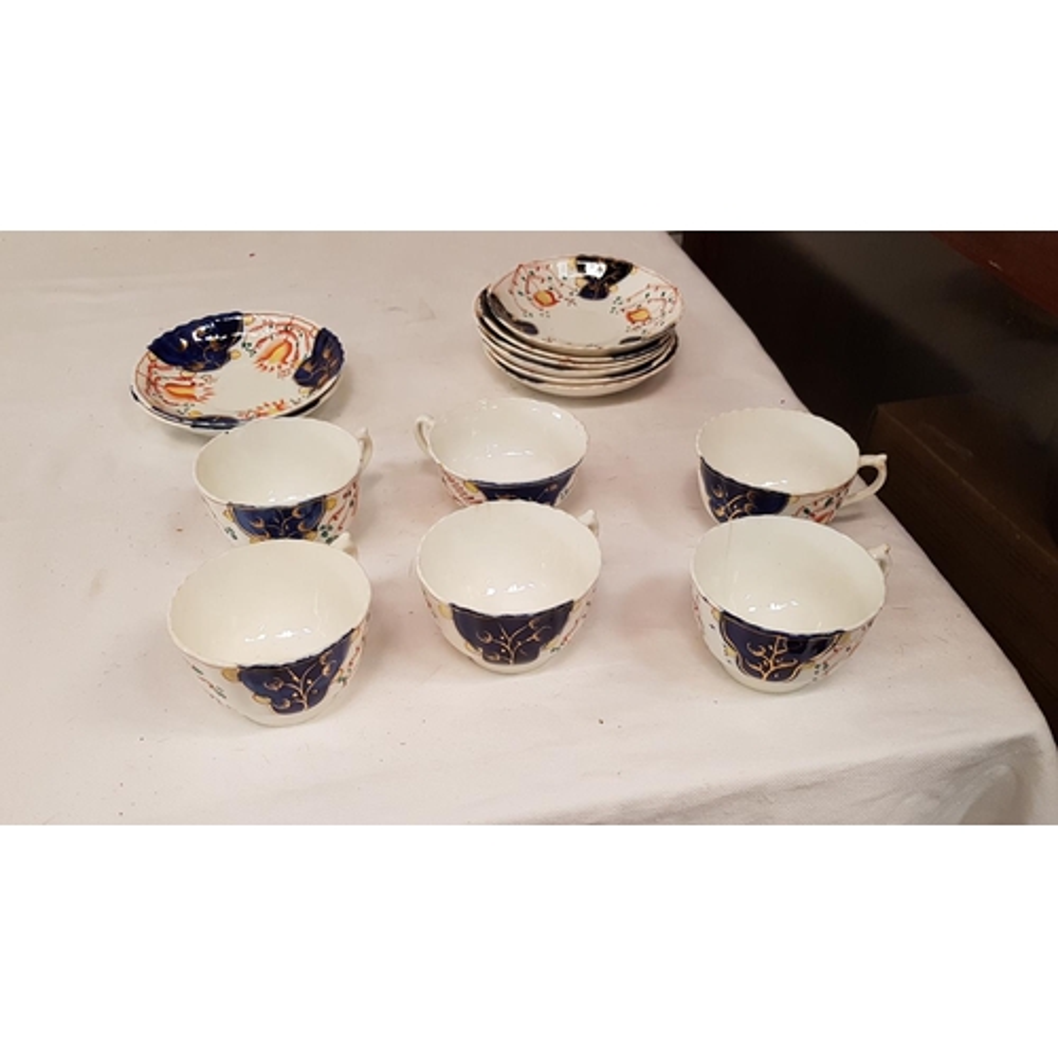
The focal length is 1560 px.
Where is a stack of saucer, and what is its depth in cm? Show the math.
Position in the image: (580, 324)
Edges: (479, 324), (676, 324)
Apparent size = 676 - 479 = 197 px
True size ≈ 11.7 cm
Depth = focal length * true size / apparent size = 1560 * 11.7 / 197 = 92.6 cm
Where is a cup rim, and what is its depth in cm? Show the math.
Position in the image: (242, 557)
Edges: (166, 625), (369, 578)
Apparent size = sqrt((369 - 166)^2 + (625 - 578)^2) = 208 px
True size ≈ 9.8 cm
Depth = focal length * true size / apparent size = 1560 * 9.8 / 208 = 73.5 cm
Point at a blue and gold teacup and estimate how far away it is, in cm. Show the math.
Position in the image: (274, 627)
Edges: (185, 657), (369, 593)
Apparent size = sqrt((369 - 185)^2 + (657 - 593)^2) = 195 px
True size ≈ 9.1 cm
Depth = focal length * true size / apparent size = 1560 * 9.1 / 195 = 72.8 cm
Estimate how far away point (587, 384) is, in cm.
87.1
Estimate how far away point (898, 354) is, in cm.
122.9
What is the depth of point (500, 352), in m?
0.894
